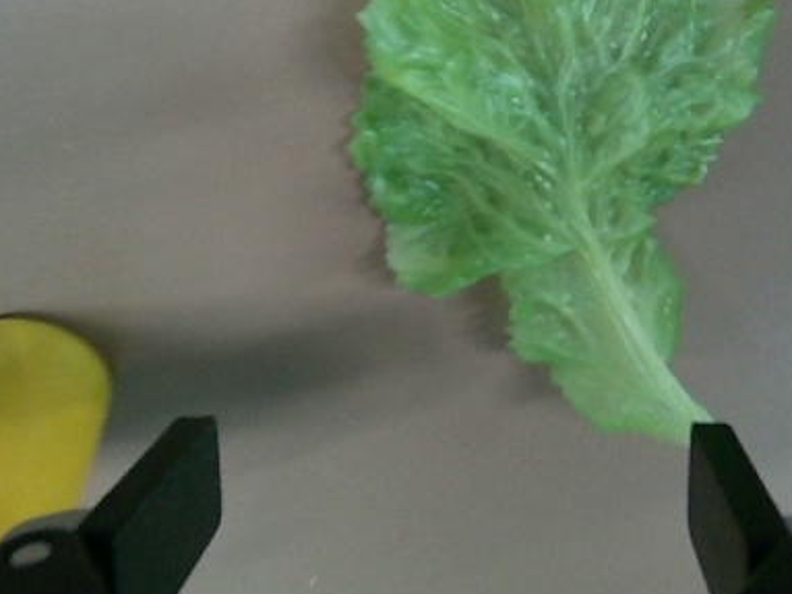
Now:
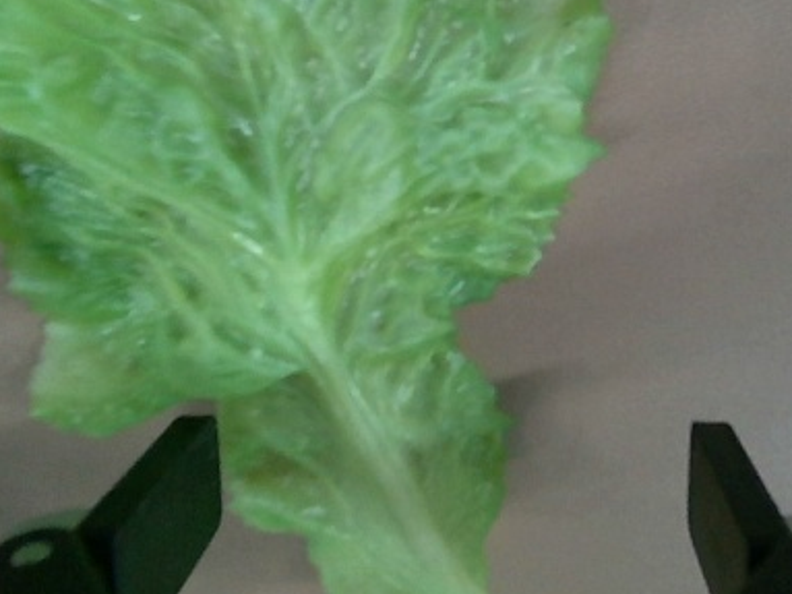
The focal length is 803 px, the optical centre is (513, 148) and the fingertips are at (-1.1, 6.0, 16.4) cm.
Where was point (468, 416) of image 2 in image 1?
[660, 280]
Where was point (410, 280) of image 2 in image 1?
[624, 189]
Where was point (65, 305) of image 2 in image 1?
[402, 212]
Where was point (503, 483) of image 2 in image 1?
[679, 326]
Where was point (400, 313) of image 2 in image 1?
[626, 211]
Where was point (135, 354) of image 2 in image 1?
[450, 243]
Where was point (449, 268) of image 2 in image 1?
[646, 180]
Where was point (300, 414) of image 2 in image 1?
[566, 279]
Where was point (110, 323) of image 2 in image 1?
[428, 224]
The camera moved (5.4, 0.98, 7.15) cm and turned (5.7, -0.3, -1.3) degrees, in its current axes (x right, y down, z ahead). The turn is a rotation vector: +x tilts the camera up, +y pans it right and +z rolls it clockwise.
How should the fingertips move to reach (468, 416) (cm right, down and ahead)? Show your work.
In image 1: (660, 280)
Lens distortion: small
Corrected for the turn = (660, 280) rotated by (-5.7, 0.3, 1.3) degrees = (664, 367)
Shift in x = 664 - 468 = 196 px
Pixels from centre = 664 - 513 = 151 px
Depth = (focal length * move right - pixels from centre * move ahead) / shift = (803 * 5.4 - 151 * 7.15) / 196 = (4336.2 - 1079.65) / 196 = 3256.55 / 196 = 16.6 cm
Right of the camera = (x - centre x) * depth / focal length = (468 - 513) * 16.6 / 803 = -0.9 cm
Down from the camera = (y - centre y) * depth / focal length = (416 - 148) * 16.6 / 803 = 5.5 cm
Offset = (right, down, depth) - fingertips = (-0.9, 5.5, 16.6) - (-1.1, 6.0, 16.4) = (0.2, -0.5, 0.2) cm
Between the fingers? yes
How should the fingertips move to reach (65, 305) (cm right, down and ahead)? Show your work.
In image 1: (402, 212)
Lens distortion: small
Corrected for the turn = (402, 212) rotated by (-5.7, 0.3, 1.3) degrees = (403, 291)
Shift in x = 403 - 65 = 338 px
Pixels from centre = 403 - 513 = -110 px
Depth = (focal length * move right - pixels from centre * move ahead) / shift = (803 * 5.4 - (-110) * 7.15) / 338 = (4336.2 - (-786.5)) / 338 = 5122.7 / 338 = 15.2 cm
Right of the camera = (x - centre x) * depth / focal length = (65 - 513) * 15.2 / 803 = -8.5 cm
Down from the camera = (y - centre y) * depth / focal length = (305 - 148) * 15.2 / 803 = 3.0 cm
Offset = (right, down, depth) - fingertips = (-8.5, 3.0, 15.2) - (-1.1, 6.0, 16.4) = (-7.4, -3.0, -1.2) cm
Between the fingers? no
